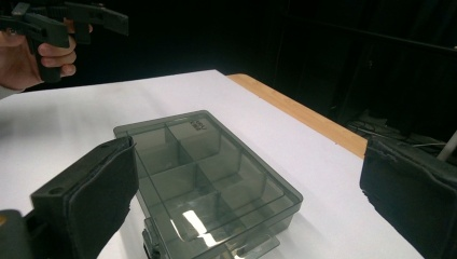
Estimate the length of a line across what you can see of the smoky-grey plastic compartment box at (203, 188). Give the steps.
Physical size ≈ 14.0 cm
Opposite edges: (139, 201), (277, 174)
Size in pixels = √((277 − 139)² + (201 − 174)²) = 141 px
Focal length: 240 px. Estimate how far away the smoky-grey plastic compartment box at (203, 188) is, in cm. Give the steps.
Distance = focal length × physical size / size in pixels = 240 × 14.0 / 141 = 23.8 cm
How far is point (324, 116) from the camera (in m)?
1.594
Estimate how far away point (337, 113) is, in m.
1.580
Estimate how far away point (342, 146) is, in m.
0.419
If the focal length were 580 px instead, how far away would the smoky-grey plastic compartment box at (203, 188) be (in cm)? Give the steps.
Distance = focal length × physical size / size in pixels = 580 × 14.0 / 141 = 57.6 cm
